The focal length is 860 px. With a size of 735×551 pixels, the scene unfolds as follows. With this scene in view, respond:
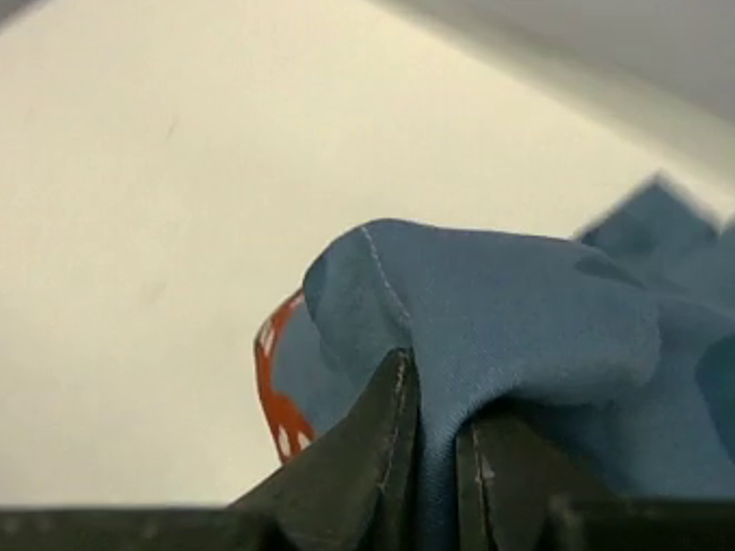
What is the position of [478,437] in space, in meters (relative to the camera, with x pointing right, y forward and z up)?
(0.013, 0.100, -0.019)

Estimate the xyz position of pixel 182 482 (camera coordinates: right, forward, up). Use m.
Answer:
(-0.093, 0.442, -0.105)

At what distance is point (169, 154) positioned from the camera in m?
0.561

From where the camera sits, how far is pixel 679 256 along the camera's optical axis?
0.469 meters

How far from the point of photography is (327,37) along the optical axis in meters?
0.603

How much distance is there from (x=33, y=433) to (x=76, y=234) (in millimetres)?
128

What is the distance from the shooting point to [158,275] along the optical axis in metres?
0.511

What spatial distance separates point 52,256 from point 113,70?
157mm

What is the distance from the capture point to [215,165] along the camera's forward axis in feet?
1.809

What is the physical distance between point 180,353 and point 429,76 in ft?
0.808

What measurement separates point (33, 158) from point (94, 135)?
41mm

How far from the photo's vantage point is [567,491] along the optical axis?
83 millimetres

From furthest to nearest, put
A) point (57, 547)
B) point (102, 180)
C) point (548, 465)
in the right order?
1. point (102, 180)
2. point (548, 465)
3. point (57, 547)

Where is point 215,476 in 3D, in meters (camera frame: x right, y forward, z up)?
(-0.076, 0.441, -0.101)

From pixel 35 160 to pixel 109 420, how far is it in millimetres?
203

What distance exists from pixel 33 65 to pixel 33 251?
16.8cm

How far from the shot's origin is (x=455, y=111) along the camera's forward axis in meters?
0.552

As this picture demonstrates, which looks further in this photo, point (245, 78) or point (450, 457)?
point (245, 78)

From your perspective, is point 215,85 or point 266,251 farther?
point 215,85

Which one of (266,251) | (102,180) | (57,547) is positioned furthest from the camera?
(102,180)

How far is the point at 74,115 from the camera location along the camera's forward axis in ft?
1.939

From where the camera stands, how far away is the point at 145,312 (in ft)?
1.637

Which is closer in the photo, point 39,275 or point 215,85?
point 39,275
